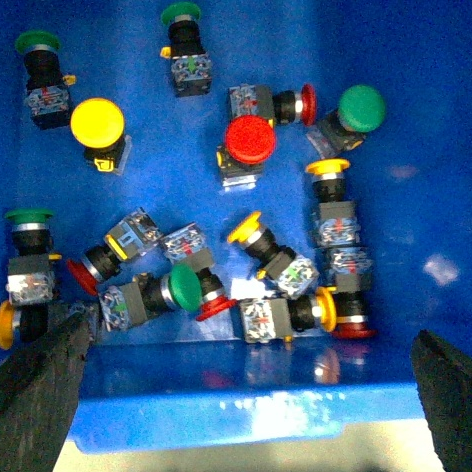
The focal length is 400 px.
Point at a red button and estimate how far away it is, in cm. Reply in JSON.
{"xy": [251, 139], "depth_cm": 29.7}
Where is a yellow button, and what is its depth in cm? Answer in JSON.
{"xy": [97, 121], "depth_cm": 29.2}
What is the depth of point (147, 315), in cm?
31.1
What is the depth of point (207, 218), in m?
0.36
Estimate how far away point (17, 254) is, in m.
0.34
